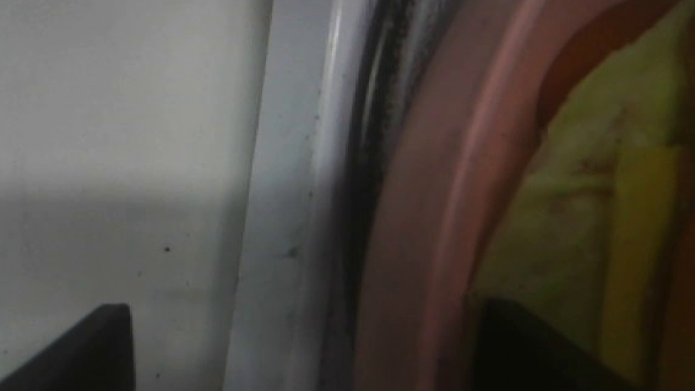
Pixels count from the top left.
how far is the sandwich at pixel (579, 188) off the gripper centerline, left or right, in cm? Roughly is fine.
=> From here, 5 cm right.
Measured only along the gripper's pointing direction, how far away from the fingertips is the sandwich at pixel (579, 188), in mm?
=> 6 mm.
